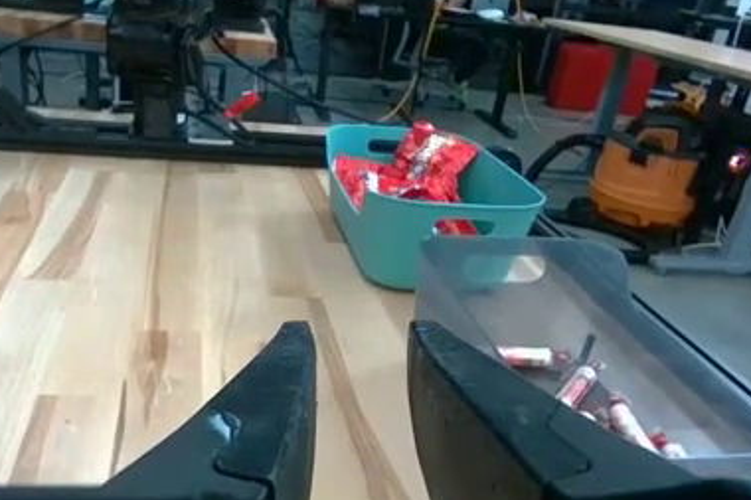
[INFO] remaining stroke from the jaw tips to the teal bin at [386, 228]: 34.6 centimeters
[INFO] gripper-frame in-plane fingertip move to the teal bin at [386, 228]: right 4.2 centimeters and down 9.4 centimeters
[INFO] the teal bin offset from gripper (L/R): right 4.2 centimeters
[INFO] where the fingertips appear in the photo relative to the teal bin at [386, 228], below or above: below
